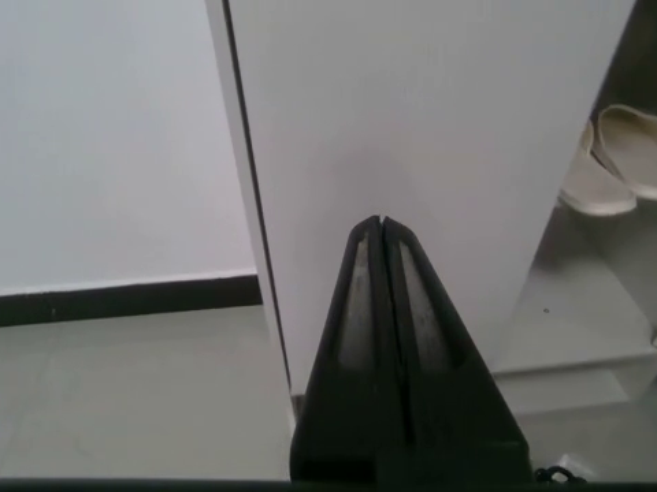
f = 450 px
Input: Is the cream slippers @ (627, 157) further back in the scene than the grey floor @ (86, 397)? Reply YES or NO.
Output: NO.
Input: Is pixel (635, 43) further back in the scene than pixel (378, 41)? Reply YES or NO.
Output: YES.
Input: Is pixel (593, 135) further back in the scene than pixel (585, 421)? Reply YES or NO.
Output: NO.
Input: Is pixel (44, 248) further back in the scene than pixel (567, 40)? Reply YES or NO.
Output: YES.
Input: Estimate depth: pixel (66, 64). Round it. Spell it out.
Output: Fifty-two centimetres.
